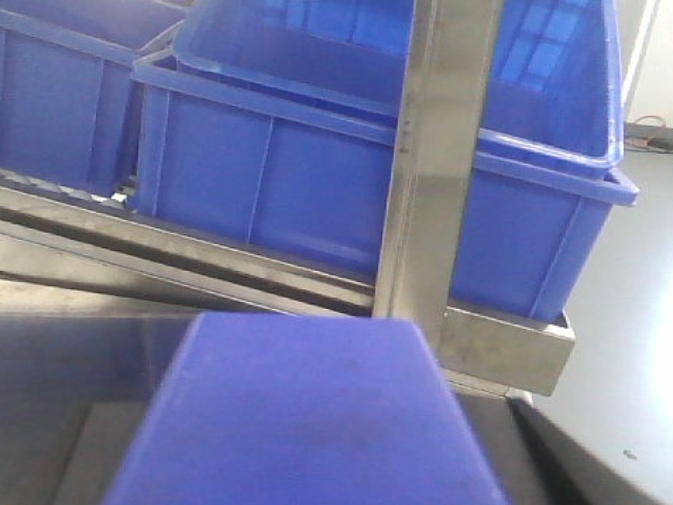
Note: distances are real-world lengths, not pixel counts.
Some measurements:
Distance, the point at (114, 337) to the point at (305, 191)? 22.6 centimetres
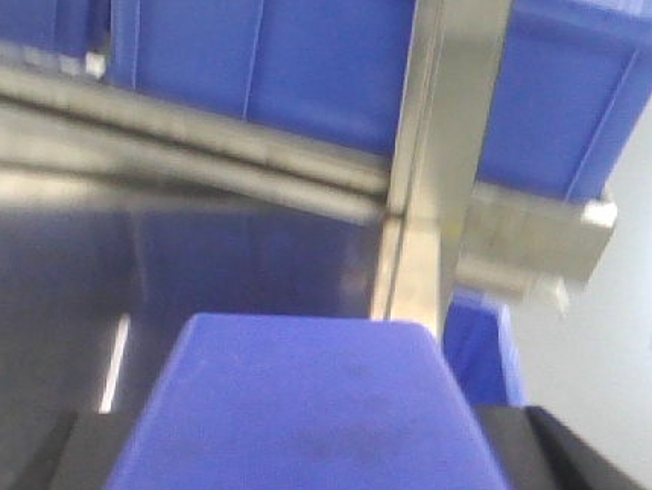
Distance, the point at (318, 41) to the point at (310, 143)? 8.2 centimetres
